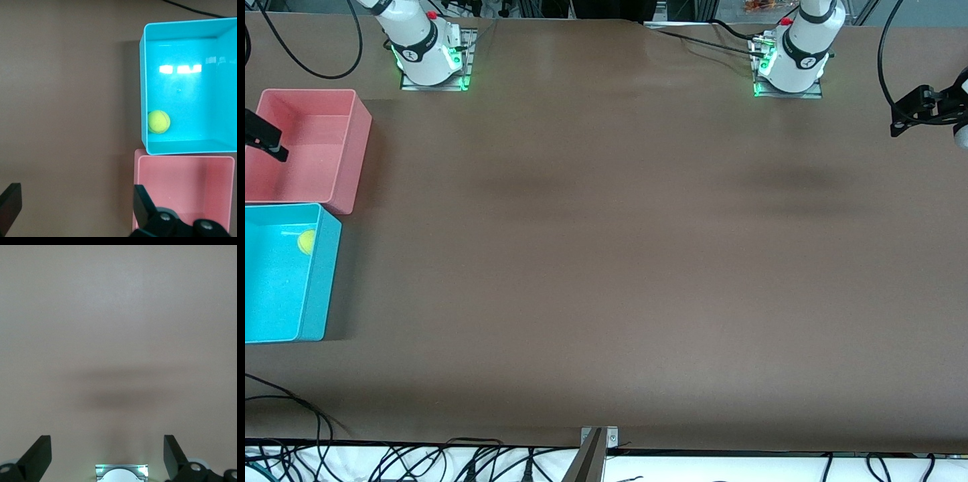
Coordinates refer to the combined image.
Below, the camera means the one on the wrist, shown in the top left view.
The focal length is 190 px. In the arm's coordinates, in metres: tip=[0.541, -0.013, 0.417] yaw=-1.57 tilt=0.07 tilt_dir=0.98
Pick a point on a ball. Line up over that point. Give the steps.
Ball: pixel (159, 121)
Going straight down, the gripper lands at: (94, 128)
Offset right in the image ≈ 0.178 m
Offset up in the image ≈ 0.024 m
Image right, in the arm's axes = (cos(yaw), sin(yaw)) = (cos(-1.57), sin(-1.57)) = (0.001, -1.000)
Image up, in the arm's axes = (-sin(yaw), cos(yaw)) = (1.000, 0.001)
Move = offset right × image right + offset up × image up = 0.178 × (0.001, -1.000) + 0.024 × (1.000, 0.001) = (0.024, -0.178) m
Target = tip + move = (0.541, -0.013) + (0.024, -0.178) = (0.565, -0.191) m
Distance to move = √(0.024² + (-0.178)²) = 0.180 m
Lined up before moving (within 0.02 m)? 0.180 ≥ 0.02, so no
